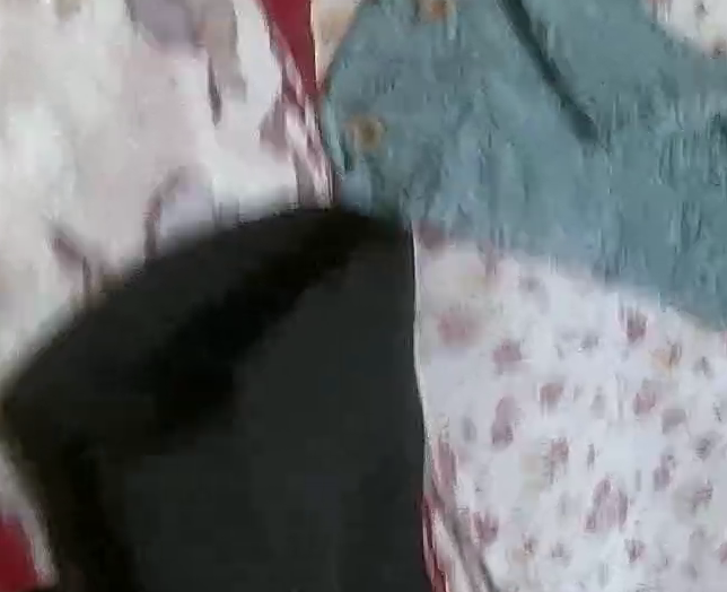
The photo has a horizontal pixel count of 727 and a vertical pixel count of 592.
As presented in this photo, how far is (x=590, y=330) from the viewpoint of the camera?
0.598 meters

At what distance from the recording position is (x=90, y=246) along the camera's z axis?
0.494ft

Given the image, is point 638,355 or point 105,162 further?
point 638,355

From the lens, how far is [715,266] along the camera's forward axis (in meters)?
0.605

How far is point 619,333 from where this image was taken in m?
0.612

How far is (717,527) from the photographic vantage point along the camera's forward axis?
69.5cm

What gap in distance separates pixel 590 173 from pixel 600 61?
94 mm

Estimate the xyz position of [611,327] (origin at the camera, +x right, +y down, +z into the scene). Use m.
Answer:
(0.225, 0.020, 0.607)

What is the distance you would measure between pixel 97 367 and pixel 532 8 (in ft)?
1.577

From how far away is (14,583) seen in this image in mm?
101

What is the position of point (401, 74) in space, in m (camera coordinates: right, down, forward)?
(0.030, -0.164, 0.496)

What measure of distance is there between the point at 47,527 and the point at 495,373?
1.590ft

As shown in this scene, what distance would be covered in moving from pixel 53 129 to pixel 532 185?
432 millimetres

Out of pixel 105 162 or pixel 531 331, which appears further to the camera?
pixel 531 331

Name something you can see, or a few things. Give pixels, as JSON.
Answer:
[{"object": "black pants", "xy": [277, 529]}]

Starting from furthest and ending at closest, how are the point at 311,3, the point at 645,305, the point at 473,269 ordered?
the point at 645,305
the point at 473,269
the point at 311,3

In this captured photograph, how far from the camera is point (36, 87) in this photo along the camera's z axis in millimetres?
140

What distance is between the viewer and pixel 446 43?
1.631 ft
